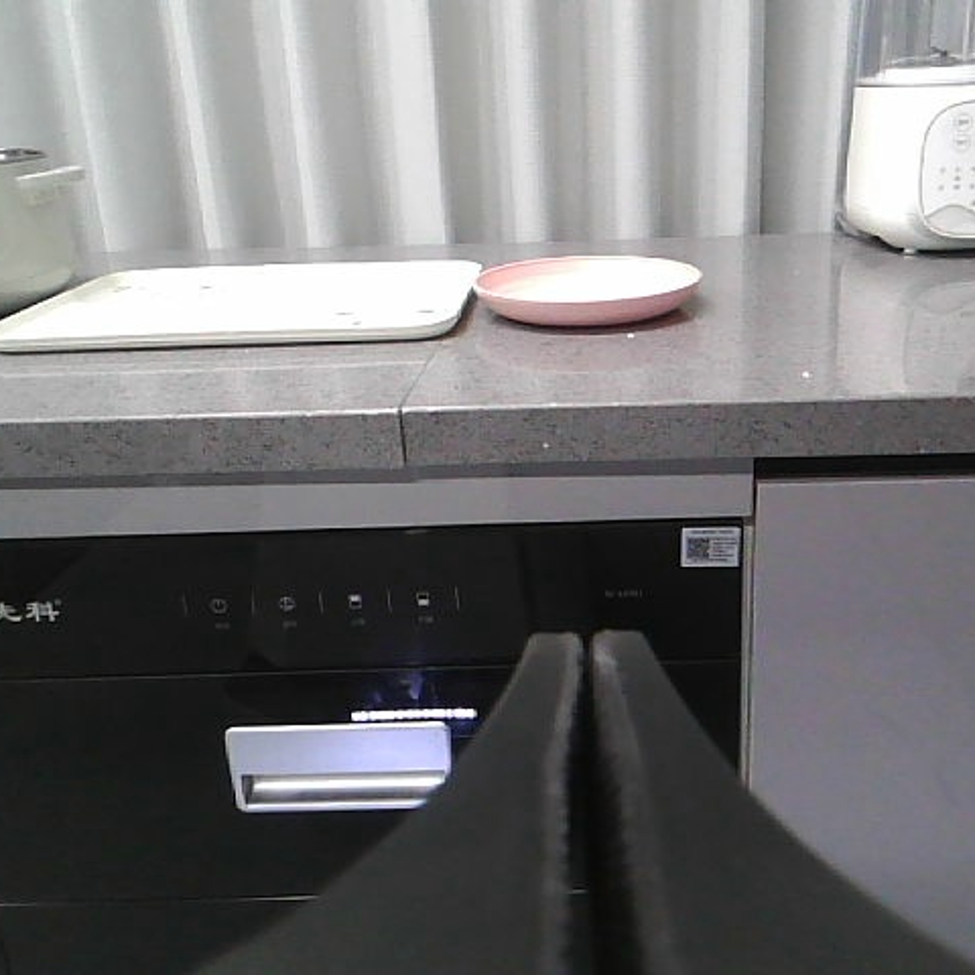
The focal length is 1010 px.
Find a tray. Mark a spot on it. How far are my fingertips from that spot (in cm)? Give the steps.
Where the fingertips would meet: pixel (589, 710), depth ≈ 12.0 cm
Tray: pixel (348, 299), depth ≈ 91.0 cm
Ahead = object depth − fingertip depth = 91.0 − 12.0 = 79.0 cm
Right of the fingertips ≈ -21.6 cm
Down from the fingertips ≈ -17.3 cm
Total distance = √(ahead² + right² + down²) = √(79.0² + (-21.6)² + (-17.3)²) = 83.7 cm
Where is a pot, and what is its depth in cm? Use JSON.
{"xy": [5, 224], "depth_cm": 85.6}
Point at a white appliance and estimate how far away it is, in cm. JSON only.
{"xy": [961, 110], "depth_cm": 96.2}
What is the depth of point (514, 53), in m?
1.151
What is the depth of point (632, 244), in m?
1.184
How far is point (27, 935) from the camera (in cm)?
81.3
